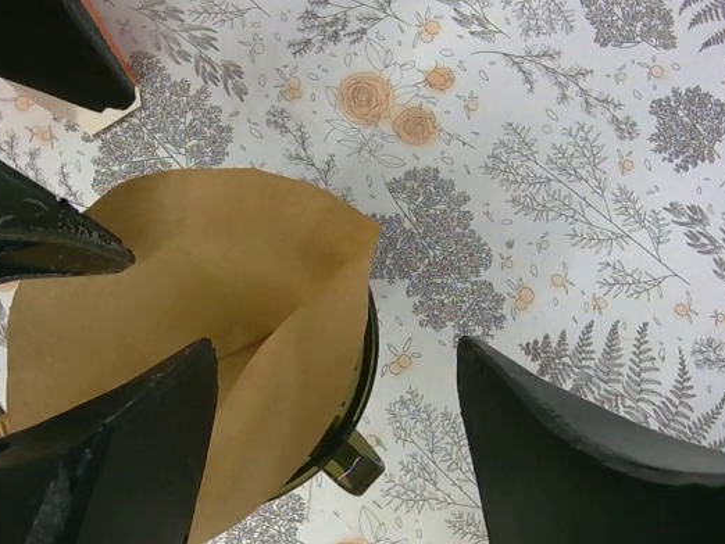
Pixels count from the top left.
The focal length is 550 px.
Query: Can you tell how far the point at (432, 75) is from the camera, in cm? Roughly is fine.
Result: Approximately 39cm.
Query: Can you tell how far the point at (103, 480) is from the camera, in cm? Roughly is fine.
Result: Approximately 8cm.
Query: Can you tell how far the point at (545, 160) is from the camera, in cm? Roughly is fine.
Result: Approximately 39cm.
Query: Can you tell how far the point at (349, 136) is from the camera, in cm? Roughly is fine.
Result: Approximately 39cm.
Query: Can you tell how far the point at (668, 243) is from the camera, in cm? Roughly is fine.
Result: Approximately 39cm.
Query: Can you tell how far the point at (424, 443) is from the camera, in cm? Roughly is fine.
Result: Approximately 37cm.
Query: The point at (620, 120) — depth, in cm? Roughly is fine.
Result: Maybe 39cm.
